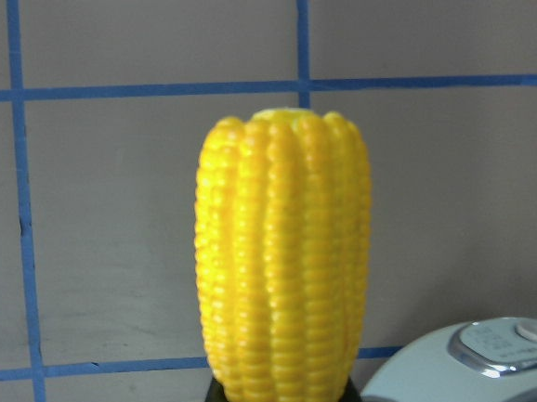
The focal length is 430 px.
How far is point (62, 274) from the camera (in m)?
0.370
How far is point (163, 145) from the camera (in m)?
0.366
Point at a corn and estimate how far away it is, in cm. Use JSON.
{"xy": [281, 206], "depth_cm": 10.5}
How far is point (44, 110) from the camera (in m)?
0.359
